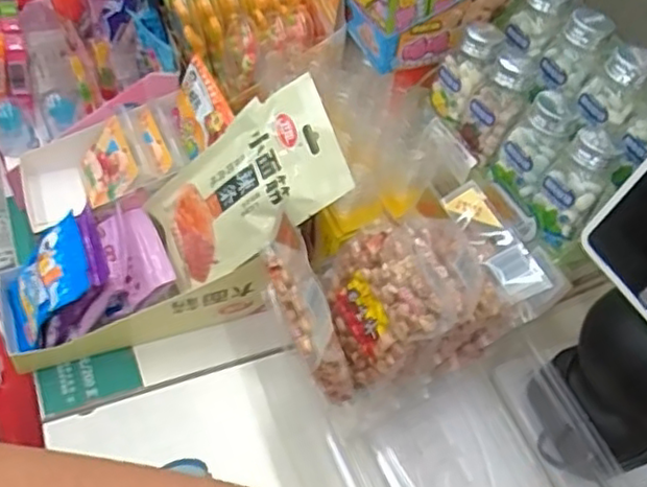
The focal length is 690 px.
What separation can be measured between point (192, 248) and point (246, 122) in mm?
108

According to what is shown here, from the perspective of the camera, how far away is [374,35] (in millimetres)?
545

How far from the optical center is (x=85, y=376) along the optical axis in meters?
0.545

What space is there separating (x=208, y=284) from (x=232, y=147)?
0.347 feet

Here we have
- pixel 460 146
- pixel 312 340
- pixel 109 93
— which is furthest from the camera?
pixel 109 93

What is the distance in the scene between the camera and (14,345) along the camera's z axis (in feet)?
1.710

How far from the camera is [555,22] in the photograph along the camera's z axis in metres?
0.515

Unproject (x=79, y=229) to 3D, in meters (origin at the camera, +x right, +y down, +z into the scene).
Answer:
(-0.189, -0.011, 0.533)

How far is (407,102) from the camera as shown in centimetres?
56.4

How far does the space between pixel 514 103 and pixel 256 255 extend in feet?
0.726

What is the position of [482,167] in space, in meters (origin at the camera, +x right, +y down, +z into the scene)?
(0.120, -0.057, 0.520)

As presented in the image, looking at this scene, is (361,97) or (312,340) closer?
(312,340)

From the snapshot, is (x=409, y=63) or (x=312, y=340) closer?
(x=312, y=340)

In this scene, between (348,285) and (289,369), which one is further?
(289,369)

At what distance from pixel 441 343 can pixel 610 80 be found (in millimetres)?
214

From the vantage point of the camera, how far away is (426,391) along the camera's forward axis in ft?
1.734

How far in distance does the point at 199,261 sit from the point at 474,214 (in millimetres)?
213

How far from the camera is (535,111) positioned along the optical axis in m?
0.466

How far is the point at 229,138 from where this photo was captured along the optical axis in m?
0.528

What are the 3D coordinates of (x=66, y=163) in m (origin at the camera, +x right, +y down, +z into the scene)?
(-0.231, -0.072, 0.616)

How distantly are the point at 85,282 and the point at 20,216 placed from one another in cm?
20.4

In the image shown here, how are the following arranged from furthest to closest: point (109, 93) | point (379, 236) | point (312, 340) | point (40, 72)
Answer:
point (40, 72), point (109, 93), point (379, 236), point (312, 340)

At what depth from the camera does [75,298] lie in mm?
497
